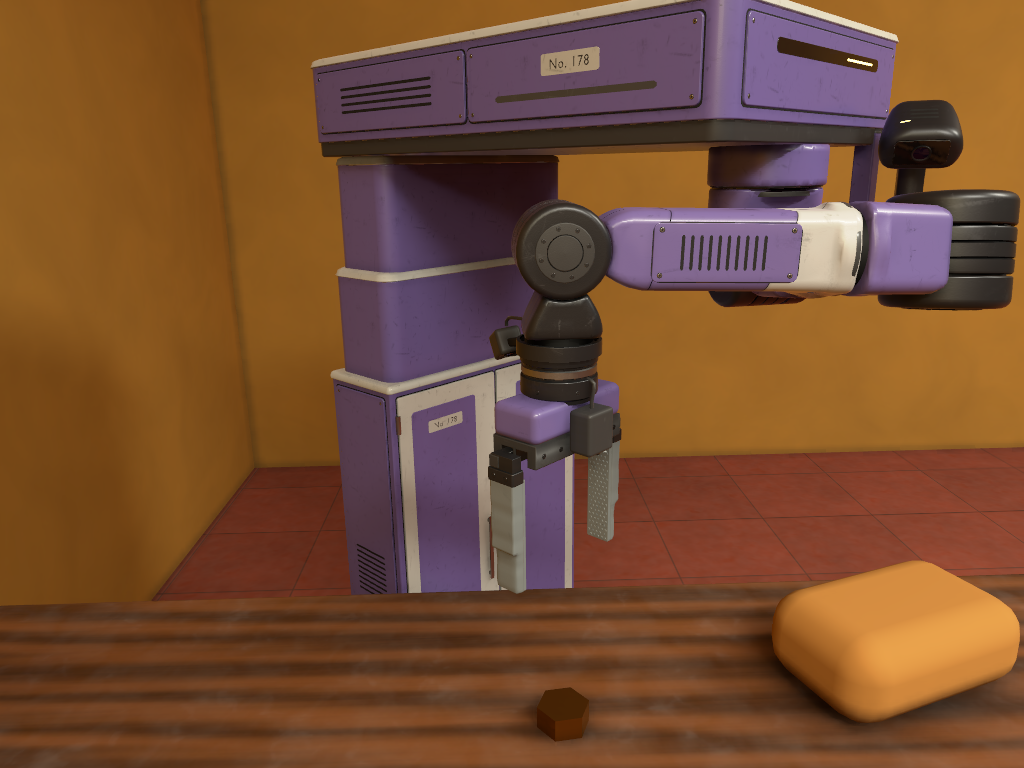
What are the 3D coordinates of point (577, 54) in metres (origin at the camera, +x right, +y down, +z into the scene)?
(0.075, -0.375, 0.871)

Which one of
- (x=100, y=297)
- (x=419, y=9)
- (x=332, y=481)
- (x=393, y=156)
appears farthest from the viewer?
(x=332, y=481)

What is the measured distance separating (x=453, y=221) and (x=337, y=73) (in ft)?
0.97

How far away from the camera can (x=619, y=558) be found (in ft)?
8.66

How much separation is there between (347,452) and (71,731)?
0.71 meters

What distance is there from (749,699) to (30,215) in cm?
190.8

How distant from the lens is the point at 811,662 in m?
0.72

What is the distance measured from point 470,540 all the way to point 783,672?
2.533ft

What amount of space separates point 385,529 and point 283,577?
136.8cm

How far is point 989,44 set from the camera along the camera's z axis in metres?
3.10

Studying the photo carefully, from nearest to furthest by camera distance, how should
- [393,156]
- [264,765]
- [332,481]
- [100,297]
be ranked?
[264,765]
[393,156]
[100,297]
[332,481]

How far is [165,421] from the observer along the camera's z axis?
8.426 feet

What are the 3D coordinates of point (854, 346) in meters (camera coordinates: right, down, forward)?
(1.537, -0.168, 3.432)

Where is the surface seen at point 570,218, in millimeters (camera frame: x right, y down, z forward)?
(43, -121, 559)

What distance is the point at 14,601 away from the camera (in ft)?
5.72

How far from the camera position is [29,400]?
1.82 meters

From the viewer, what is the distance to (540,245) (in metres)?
0.56

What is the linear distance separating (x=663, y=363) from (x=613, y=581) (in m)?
1.24

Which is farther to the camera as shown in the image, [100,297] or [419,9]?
[419,9]

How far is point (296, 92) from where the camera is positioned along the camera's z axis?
10.085ft

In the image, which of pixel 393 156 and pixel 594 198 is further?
pixel 594 198

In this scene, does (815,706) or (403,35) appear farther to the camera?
(403,35)

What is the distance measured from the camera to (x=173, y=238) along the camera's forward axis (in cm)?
267.0
